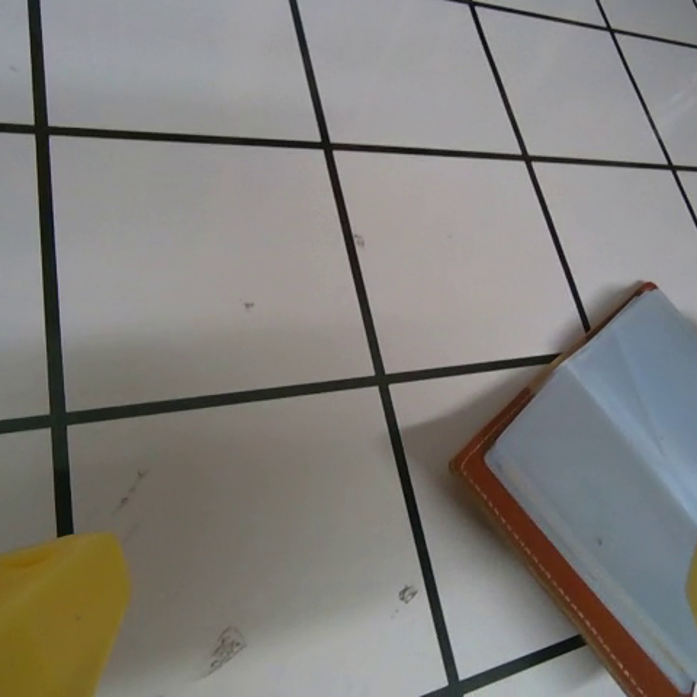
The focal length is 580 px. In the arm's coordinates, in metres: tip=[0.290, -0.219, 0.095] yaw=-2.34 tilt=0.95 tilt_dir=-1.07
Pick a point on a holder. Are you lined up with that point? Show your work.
Holder: pixel (540, 564)
Where the gripper would land if lowered vertically: (290, 584)
Gap right in the picture: about 0.069 m
Gap up in the picture: about 0.006 m
Picture right, in the arm's axes = (cos(yaw), sin(yaw)) = (cos(-2.34), sin(-2.34)) = (-0.696, -0.718)
Picture up, in the arm's axes = (-sin(yaw), cos(yaw)) = (0.718, -0.696)
Move = gap right * picture right + gap up * picture up = 0.069 * (-0.696, -0.718) + 0.006 * (0.718, -0.696) = (-0.044, -0.054) m
Goal = tip + move = (0.290, -0.219) + (-0.044, -0.054) = (0.246, -0.273) m
Distance to move = sqrt((-0.044)^2 + (-0.054)^2) = 0.070 m
Lined up (within 0.02 m)? 0.070 >= 0.02, so no
